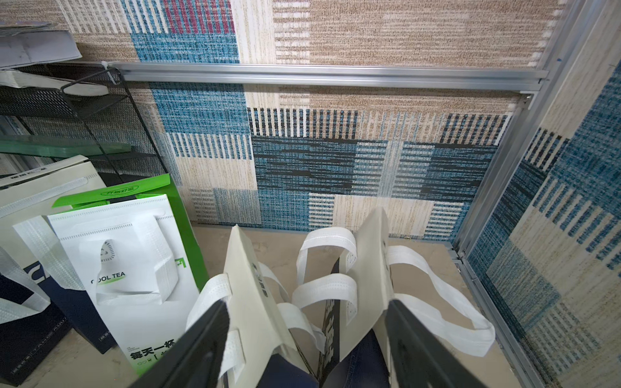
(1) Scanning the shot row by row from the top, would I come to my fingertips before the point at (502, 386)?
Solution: Yes.
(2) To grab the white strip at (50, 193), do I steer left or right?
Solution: For the white strip at (50, 193), it's left.
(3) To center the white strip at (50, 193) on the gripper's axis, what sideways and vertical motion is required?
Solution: It's 0.353 metres left and 0.046 metres down in the gripper's frame.
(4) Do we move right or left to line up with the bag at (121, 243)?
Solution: Left!
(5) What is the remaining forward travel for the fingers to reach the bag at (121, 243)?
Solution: Close to 0.156 metres.
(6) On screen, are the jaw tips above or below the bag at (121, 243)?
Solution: In the image, the jaw tips are below the bag at (121, 243).
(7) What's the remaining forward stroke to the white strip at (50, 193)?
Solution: I'd say 0.200 metres.
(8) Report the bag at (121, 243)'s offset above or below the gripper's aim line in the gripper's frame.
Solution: In the gripper's own frame, the vertical correction needed to align with the bag at (121, 243) is 0.090 metres down.
